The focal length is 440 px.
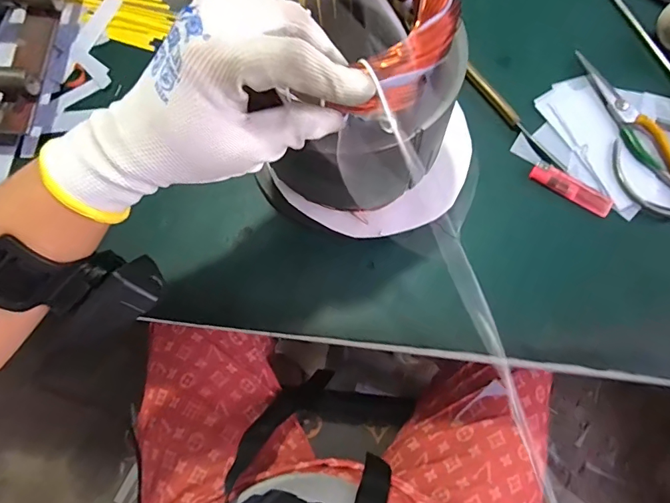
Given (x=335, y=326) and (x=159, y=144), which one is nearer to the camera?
(x=159, y=144)

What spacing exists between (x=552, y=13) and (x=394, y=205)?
11.42 inches

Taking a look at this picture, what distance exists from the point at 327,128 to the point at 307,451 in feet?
1.55

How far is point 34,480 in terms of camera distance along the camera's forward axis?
1.13 metres

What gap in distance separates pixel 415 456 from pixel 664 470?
2.869 feet

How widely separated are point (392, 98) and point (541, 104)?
0.26 metres

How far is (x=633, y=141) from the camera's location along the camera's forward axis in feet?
1.29

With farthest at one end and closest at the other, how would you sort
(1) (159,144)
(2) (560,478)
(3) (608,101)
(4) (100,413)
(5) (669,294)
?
(4) (100,413)
(2) (560,478)
(3) (608,101)
(5) (669,294)
(1) (159,144)

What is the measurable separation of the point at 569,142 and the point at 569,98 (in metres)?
0.05

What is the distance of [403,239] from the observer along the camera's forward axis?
38.4cm

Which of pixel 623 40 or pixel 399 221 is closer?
pixel 399 221

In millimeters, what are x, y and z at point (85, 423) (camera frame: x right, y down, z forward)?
(-591, 410, 1153)

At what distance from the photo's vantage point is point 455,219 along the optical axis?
38.7 cm

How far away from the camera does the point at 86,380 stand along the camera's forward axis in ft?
3.77

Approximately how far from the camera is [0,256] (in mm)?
239

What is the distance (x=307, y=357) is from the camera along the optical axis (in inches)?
41.45

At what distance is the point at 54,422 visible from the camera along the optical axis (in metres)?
1.16

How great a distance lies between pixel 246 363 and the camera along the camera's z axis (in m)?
0.61

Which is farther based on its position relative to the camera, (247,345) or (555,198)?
(247,345)

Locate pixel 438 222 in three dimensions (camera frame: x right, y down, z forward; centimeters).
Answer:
(9.5, -2.7, 38.6)

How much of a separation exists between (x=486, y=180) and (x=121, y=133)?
300mm

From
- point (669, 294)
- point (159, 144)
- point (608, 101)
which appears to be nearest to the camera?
point (159, 144)

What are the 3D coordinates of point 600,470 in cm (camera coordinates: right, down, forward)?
(63.5, 51.9, 101.5)
